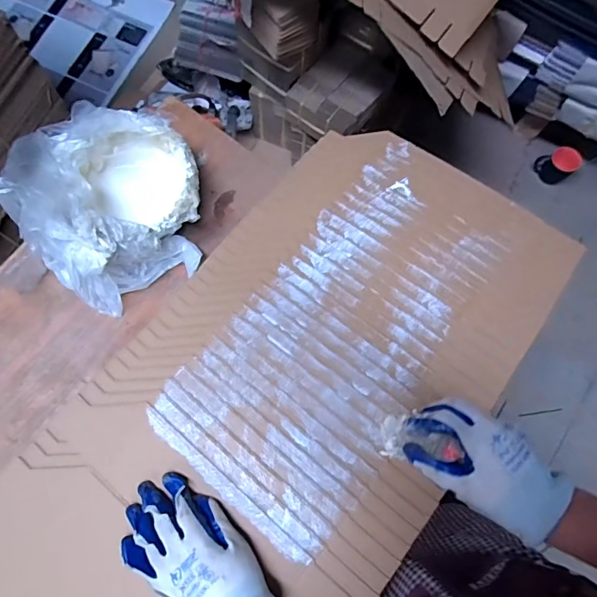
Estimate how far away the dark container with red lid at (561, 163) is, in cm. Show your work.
Endpoints: (537, 176), (580, 153)
Actual size ≈ 15.9 cm
Apparent size = √((580 - 537)² + (176 - 153)²) = 49 px
Focal length ≈ 420 px
Depth = focal length × actual size / apparent size = 420 × 15.9 / 49 = 136.3 cm
